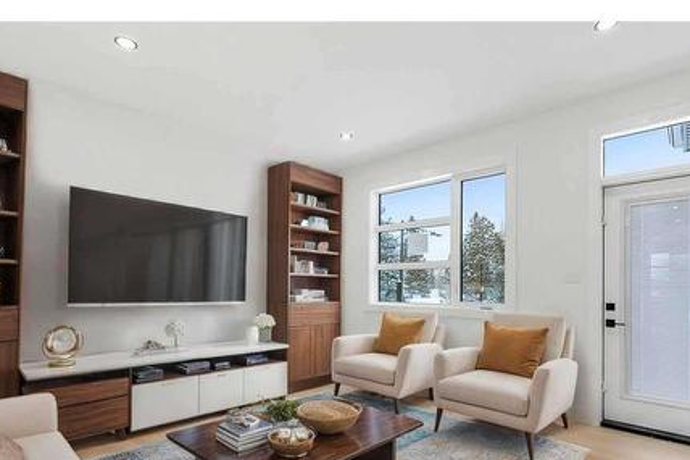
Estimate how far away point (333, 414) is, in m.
2.020
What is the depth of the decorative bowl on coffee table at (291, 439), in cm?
175.2
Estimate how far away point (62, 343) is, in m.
2.784
